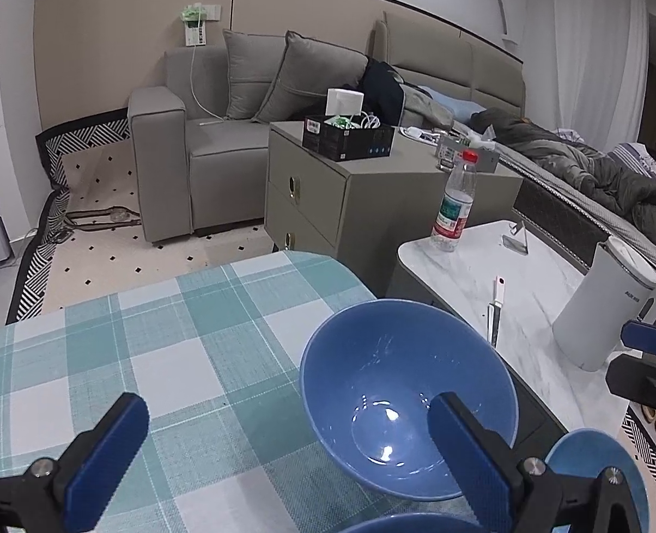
<question>How far apart, point to point, are point 459,332 and point 330,481 (cm)? Tell me briefly.</question>
<answer>The 3D distance between point 459,332 and point 330,481 comes to 16.5 cm.</answer>
<question>How far apart, point to point, are point 230,521 and point 441,380 (cm)? Tell me briefly.</question>
<answer>The 3D distance between point 230,521 and point 441,380 comes to 21.2 cm.</answer>
<question>How far apart, point to point, are point 417,101 and point 296,210 (cm)? Tell me briefly.</question>
<answer>The 3D distance between point 417,101 and point 296,210 comes to 92.5 cm.</answer>
<question>Estimate how far from the lens point 330,481 is. (in cm) Tell me briefly.</question>
<answer>Point 330,481 appears at a camera distance of 22.7 cm.</answer>
<question>How far from the camera would you say point 296,210 is (cm)? Tell me briefly.</question>
<answer>Judging by eye, point 296,210 is 88.4 cm from the camera.</answer>
<question>How far from the camera would you say point 441,380 is (cm)? Tell me briefly.</question>
<answer>The z-distance from the camera to point 441,380 is 27.4 cm.</answer>
<question>What's the depth to point 429,348 (cm)? Tell me briefly.</question>
<answer>The range from the camera to point 429,348 is 28.3 cm.</answer>
